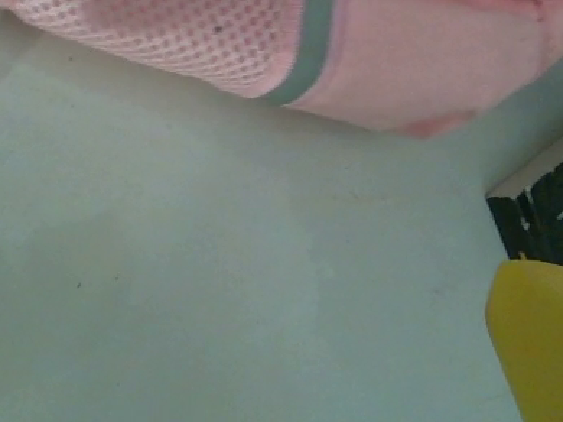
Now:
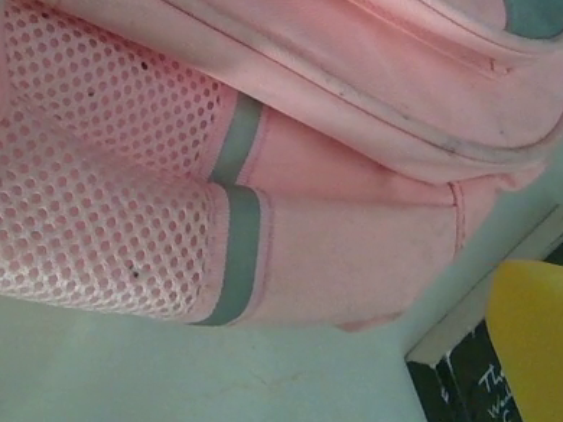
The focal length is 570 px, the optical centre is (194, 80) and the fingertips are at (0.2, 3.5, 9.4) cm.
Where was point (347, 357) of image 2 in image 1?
[432, 186]
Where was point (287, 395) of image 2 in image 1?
[378, 212]
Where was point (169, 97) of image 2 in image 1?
out of view
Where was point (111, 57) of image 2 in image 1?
out of view
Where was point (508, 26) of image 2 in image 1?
out of view
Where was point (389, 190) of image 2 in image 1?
out of view
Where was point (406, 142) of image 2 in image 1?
out of view
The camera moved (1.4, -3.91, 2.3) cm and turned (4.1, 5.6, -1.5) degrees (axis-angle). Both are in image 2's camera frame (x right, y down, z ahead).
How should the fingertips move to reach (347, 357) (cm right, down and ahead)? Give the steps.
In image 1: (432, 186)
Lens distortion: small
Without the rotation = (432, 186) rotated by (-4.1, -5.6, 1.5) degrees = (369, 230)
Parallax in y = 230 - 357 = -127 px
Pixels from centre = 230 - 80 = 150 px
Depth = (focal length * move down - pixels from centre * move ahead) / parallax = (570 * (-3.91) - 150 * 2.3) / (-127) = (-2228.7 - 345) / (-127) = -2573.7 / (-127) = 20.3 cm
Right of the camera = (x - centre x) * depth / focal length = (347 - 194) * 20.3 / 570 = 5.4 cm
Down from the camera = (y - centre y) * depth / focal length = (357 - 80) * 20.3 / 570 = 9.9 cm
From the fingertips = (right, down, depth) - fingertips = (5.4, 9.9, 20.3) - (0.2, 3.5, 9.4) = (5.2, 6.4, 10.9) cm
Would closing now pinch that exact spot? no
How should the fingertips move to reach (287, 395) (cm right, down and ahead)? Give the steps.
In image 1: (378, 212)
Lens distortion: small
Without the rotation = (378, 212) rotated by (-4.1, -5.6, 1.5) degrees = (317, 256)
Parallax in y = 256 - 395 = -139 px
Pixels from centre = 256 - 80 = 176 px
Depth = (focal length * move down - pixels from centre * move ahead) / parallax = (570 * (-3.91) - 176 * 2.3) / (-139) = (-2228.7 - 404.8) / (-139) = -2633.5 / (-139) = 18.9 cm
Right of the camera = (x - centre x) * depth / focal length = (287 - 194) * 18.9 / 570 = 3.1 cm
Down from the camera = (y - centre y) * depth / focal length = (395 - 80) * 18.9 / 570 = 10.4 cm
From the fingertips = (right, down, depth) - fingertips = (3.1, 10.4, 18.9) - (0.2, 3.5, 9.4) = (2.9, 6.9, 9.5) cm
Would closing now pinch that exact spot? no
